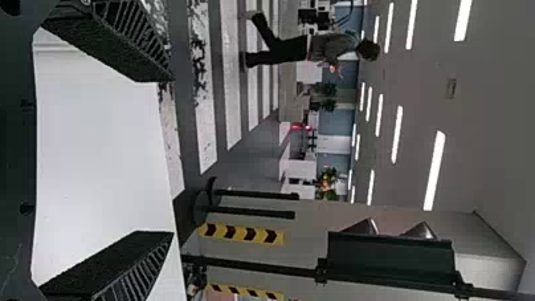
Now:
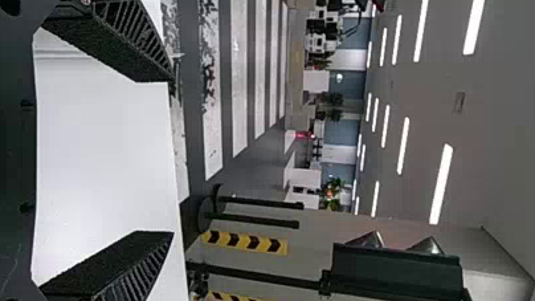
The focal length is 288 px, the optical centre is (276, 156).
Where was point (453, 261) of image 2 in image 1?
[446, 245]
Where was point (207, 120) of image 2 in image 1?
[199, 113]
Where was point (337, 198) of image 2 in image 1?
[332, 188]
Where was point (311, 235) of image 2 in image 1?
[307, 224]
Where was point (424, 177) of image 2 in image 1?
[418, 164]
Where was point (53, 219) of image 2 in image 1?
[44, 212]
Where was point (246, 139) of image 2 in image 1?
[240, 132]
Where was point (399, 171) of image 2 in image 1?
[393, 160]
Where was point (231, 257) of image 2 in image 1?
[228, 249]
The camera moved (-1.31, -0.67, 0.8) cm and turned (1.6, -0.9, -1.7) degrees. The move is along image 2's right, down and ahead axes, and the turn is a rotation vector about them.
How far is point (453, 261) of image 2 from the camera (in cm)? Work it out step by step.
Match in image 1: (446, 245)
Lens distortion: small
With the camera's turn undone = (446, 245) rotated by (-1.6, 0.9, 1.7) degrees = (451, 260)
Shift in x = 451 - 453 = -2 px, too small to triangulate
Estimated depth ~ 161.4 cm
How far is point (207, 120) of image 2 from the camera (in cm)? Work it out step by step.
Match in image 1: (199, 113)
Lens distortion: small
With the camera's turn undone = (199, 113) rotated by (-1.6, 0.9, 1.7) degrees = (205, 119)
Shift in x = 205 - 207 = -2 px, too small to triangulate
Estimated depth ~ 258.0 cm
